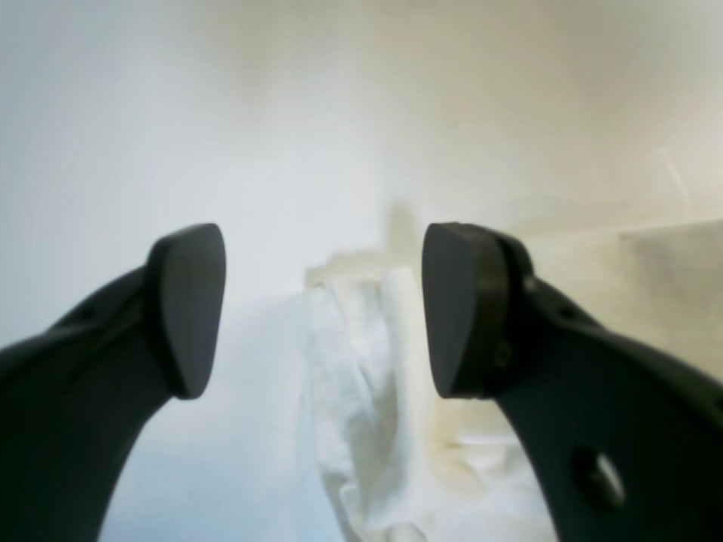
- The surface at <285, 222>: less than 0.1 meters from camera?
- no
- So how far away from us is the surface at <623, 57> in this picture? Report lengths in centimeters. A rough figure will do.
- The camera is 17 centimeters from the surface at <623, 57>.
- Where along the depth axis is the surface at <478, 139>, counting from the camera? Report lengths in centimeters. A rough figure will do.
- Depth: 18 centimeters.
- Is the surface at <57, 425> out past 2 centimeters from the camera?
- yes
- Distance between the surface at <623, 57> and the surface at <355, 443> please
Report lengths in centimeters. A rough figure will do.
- roughly 20 centimeters
